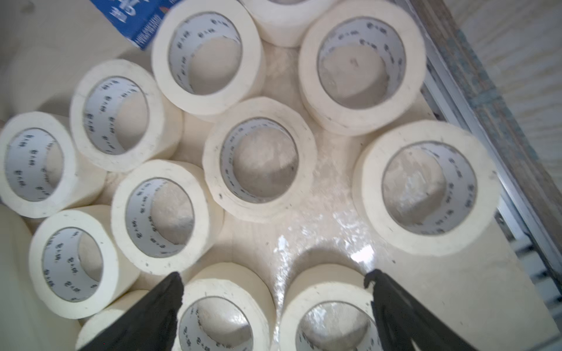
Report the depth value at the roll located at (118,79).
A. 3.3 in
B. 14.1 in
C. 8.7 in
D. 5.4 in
C.
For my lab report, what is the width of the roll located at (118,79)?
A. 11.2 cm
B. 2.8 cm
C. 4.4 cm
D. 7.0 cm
A.
